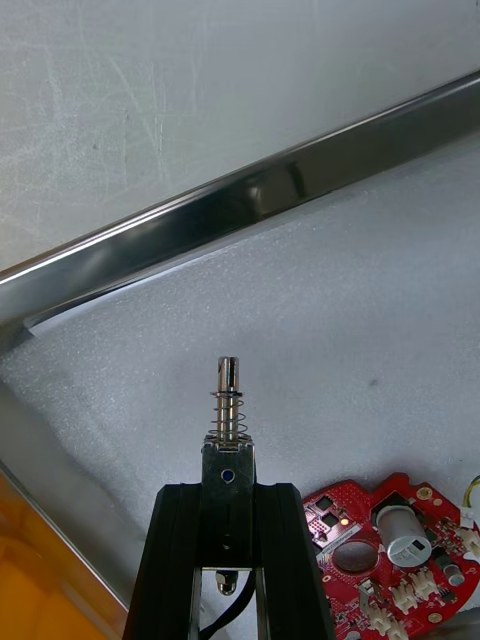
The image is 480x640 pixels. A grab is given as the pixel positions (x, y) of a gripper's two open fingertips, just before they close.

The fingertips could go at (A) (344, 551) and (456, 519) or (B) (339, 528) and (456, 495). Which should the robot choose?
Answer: A

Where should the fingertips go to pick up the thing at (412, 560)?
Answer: [[354, 552], [446, 513]]

